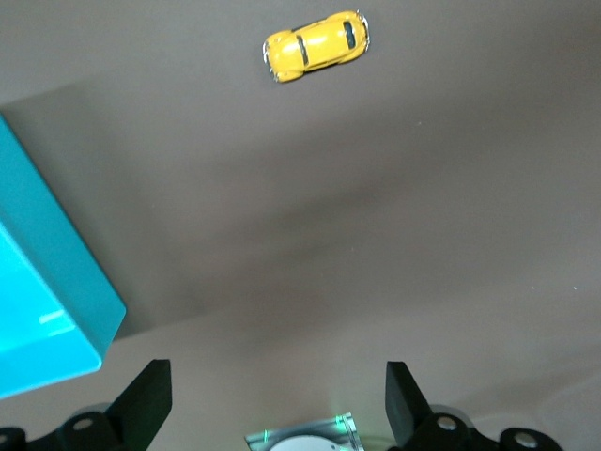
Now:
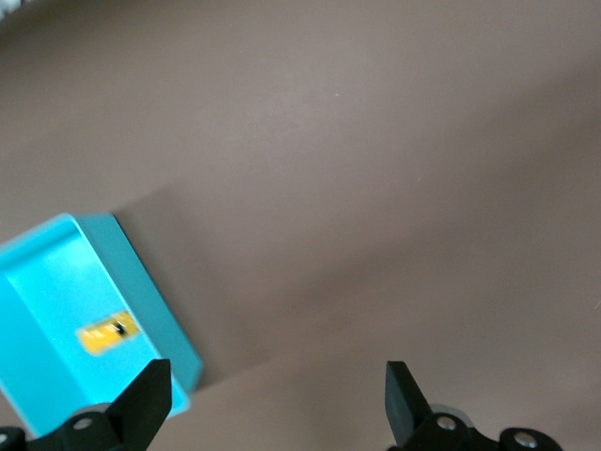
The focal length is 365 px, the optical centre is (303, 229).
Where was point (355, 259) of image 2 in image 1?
[323, 213]
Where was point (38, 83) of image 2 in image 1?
out of view
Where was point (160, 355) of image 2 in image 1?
[64, 307]
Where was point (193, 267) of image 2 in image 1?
[118, 197]
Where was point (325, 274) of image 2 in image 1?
[284, 226]
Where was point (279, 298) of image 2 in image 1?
[225, 247]
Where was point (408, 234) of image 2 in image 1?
[392, 191]
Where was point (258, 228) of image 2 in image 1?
[206, 159]
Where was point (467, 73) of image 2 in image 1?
out of view
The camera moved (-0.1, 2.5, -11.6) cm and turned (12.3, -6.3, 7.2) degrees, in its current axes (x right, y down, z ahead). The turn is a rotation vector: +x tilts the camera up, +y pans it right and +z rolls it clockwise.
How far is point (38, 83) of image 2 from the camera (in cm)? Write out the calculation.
Same point in image 1: out of view, so can't triangulate
Estimated depth: about 54.2 cm
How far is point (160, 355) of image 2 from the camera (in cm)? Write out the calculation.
Same point in image 1: (64, 307)
Lens distortion: small
Without the rotation = (64, 307) rotated by (-12.3, 6.3, -7.2) degrees = (118, 414)
Disparity in y = 414 - 355 = 59 px
Pixels from centre = 414 - 229 = 185 px
Depth = (focal length * move down - pixels from centre * move ahead) / disparity = (365 * 2.5 - 185 * (-11.6)) / 59 = (912.5 - (-2146)) / 59 = 3058.5 / 59 = 51.8 cm
